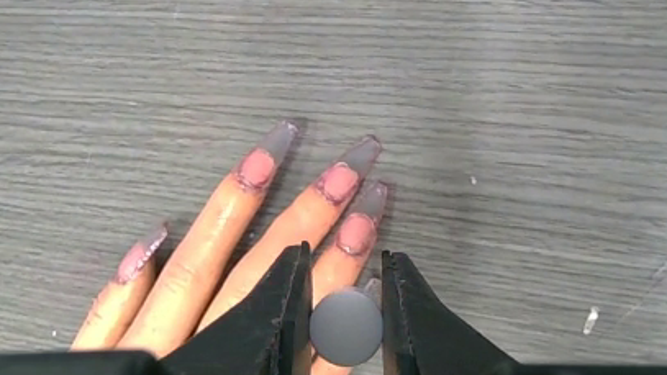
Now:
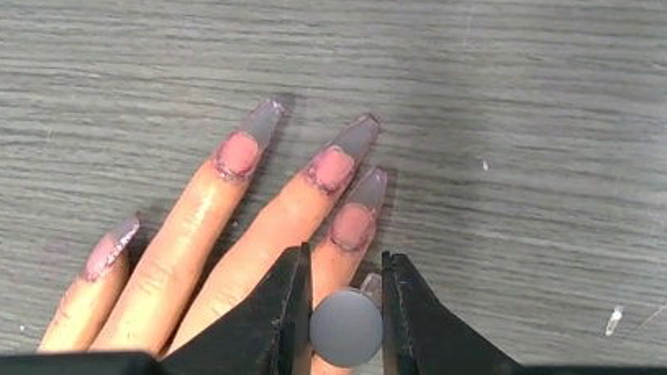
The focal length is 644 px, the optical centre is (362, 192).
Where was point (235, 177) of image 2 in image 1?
[253, 188]
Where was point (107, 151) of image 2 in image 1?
[140, 170]
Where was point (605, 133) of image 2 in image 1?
[577, 150]
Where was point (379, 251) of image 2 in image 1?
[379, 254]
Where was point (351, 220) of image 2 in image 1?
[355, 227]
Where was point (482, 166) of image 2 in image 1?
[471, 180]
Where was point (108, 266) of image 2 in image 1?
[138, 270]
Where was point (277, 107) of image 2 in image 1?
[292, 128]
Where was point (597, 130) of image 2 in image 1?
[570, 147]
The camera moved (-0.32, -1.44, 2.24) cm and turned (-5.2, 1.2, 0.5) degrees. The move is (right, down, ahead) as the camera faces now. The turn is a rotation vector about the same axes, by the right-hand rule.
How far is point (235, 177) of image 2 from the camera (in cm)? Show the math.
In image 1: (253, 188)
Lens distortion: small
Corrected for the turn = (253, 188) rotated by (5.2, -1.2, -0.5) degrees = (238, 130)
Shift in y = 130 - 177 = -47 px
Pixels from centre = 130 - 192 = -62 px
Depth = (focal length * move down - pixels from centre * move ahead) / shift = (644 * (-1.44) - (-62) * 2.24) / (-47) = (-927.36 - (-138.88)) / (-47) = -788.48 / (-47) = 16.8 cm
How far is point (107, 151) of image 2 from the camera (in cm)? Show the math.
In image 1: (140, 170)
Lens distortion: small
Corrected for the turn = (140, 170) rotated by (5.2, -1.2, -0.5) degrees = (123, 113)
Shift in y = 113 - 151 = -38 px
Pixels from centre = 113 - 192 = -79 px
Depth = (focal length * move down - pixels from centre * move ahead) / shift = (644 * (-1.44) - (-79) * 2.24) / (-38) = (-927.36 - (-176.96)) / (-38) = -750.4 / (-38) = 19.7 cm
